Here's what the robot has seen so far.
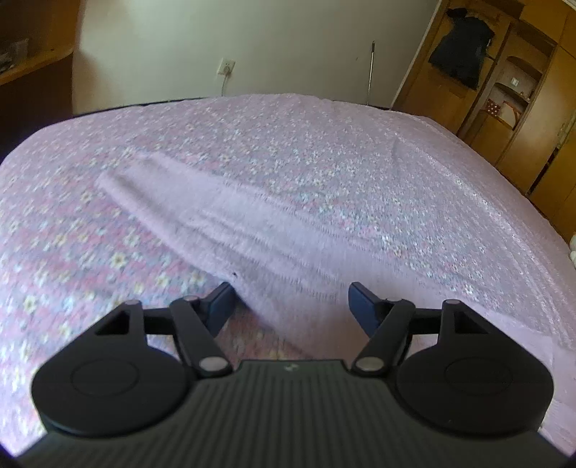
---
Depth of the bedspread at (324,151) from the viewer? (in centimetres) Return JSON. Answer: {"result_cm": 35.8}
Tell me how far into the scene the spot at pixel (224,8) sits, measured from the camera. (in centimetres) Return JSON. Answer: {"result_cm": 101.7}
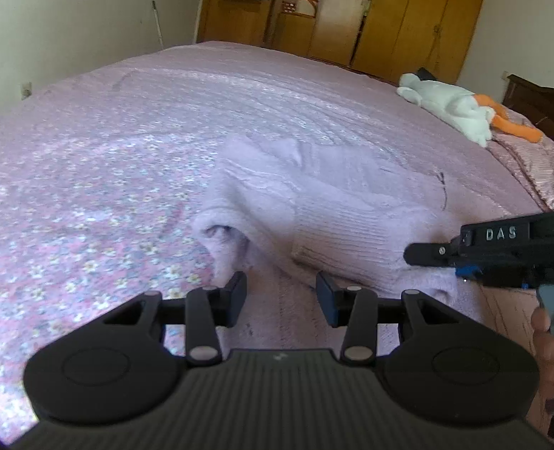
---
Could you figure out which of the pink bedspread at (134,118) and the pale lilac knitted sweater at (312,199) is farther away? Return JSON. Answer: {"result": "pink bedspread"}
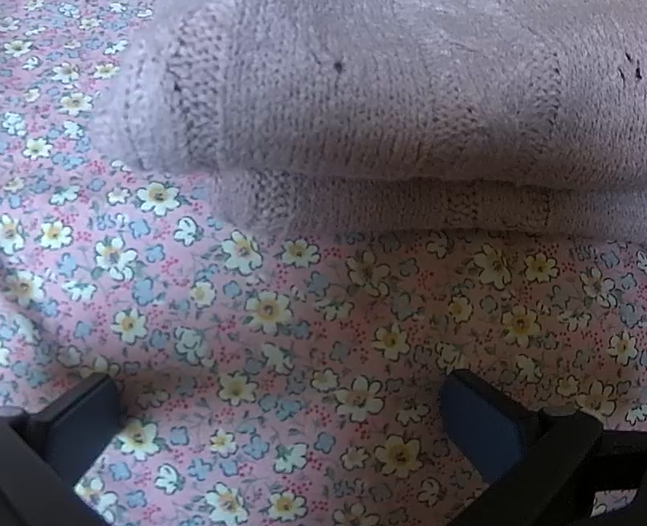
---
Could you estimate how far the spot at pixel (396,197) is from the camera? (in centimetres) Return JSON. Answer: {"result_cm": 15.4}
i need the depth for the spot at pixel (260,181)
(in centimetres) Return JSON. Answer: {"result_cm": 15.1}
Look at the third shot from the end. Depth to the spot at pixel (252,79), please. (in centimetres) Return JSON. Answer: {"result_cm": 151.2}
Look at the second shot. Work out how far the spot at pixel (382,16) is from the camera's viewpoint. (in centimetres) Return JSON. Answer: {"result_cm": 183.2}
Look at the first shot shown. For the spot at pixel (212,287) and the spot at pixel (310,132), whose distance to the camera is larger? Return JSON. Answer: {"result": "spot at pixel (310,132)"}
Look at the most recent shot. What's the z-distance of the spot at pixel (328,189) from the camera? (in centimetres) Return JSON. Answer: {"result_cm": 15.1}
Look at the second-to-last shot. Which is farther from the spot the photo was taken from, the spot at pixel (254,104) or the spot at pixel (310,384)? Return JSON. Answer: {"result": "spot at pixel (254,104)"}
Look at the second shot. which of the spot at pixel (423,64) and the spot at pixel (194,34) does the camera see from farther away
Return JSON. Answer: {"result": "spot at pixel (194,34)"}
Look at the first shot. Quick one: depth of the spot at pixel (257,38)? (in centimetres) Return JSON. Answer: {"result_cm": 130.2}
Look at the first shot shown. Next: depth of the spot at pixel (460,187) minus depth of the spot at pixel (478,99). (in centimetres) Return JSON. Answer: {"result_cm": -173.5}
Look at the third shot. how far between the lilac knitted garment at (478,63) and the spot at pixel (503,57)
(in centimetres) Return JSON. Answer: {"result_cm": 0.6}
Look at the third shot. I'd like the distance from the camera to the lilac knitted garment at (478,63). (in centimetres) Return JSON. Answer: {"result_cm": 11.9}
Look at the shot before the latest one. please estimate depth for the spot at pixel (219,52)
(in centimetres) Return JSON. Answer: {"result_cm": 82.9}
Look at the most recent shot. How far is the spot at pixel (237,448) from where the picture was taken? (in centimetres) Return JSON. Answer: {"result_cm": 12.9}
